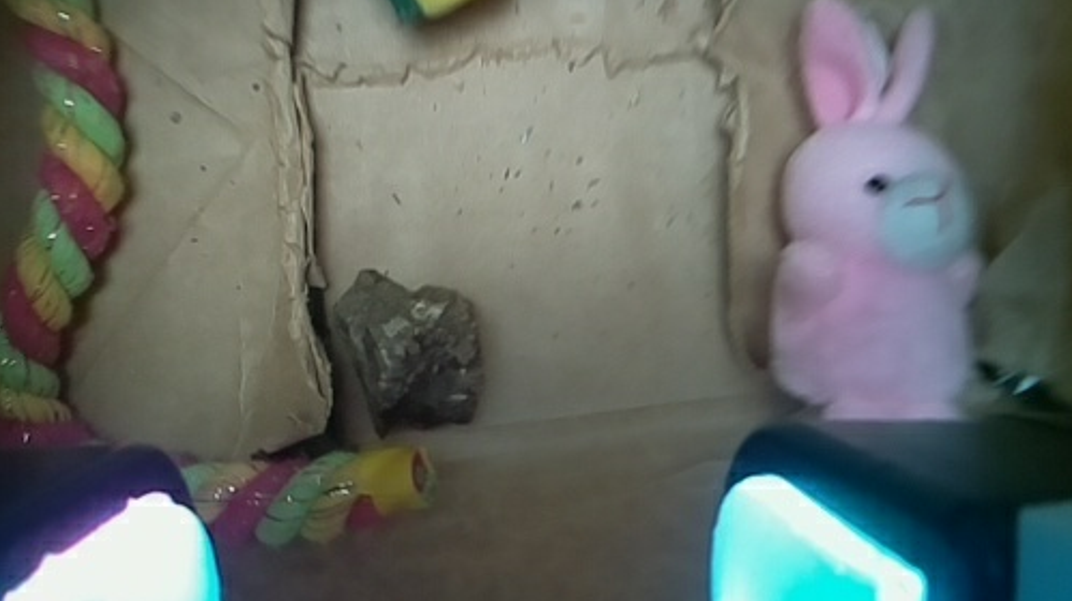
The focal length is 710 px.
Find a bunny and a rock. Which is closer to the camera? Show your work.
Bunny: pixel (881, 265), depth ≈ 14.1 cm
Rock: pixel (409, 340), depth ≈ 16.1 cm
Compare the depths: 14.1 < 16.1
Answer: bunny
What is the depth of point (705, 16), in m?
0.174
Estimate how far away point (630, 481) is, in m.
0.173
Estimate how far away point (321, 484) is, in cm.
14.7
